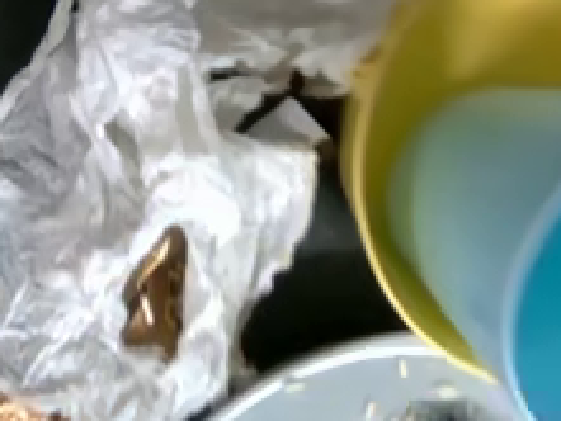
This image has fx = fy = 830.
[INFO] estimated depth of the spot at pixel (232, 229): 19.1 centimetres
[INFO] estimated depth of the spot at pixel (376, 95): 18.6 centimetres
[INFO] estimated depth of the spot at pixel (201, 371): 20.7 centimetres
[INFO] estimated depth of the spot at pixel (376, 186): 19.9 centimetres
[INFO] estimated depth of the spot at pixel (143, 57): 16.3 centimetres
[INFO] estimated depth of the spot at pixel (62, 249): 19.7 centimetres
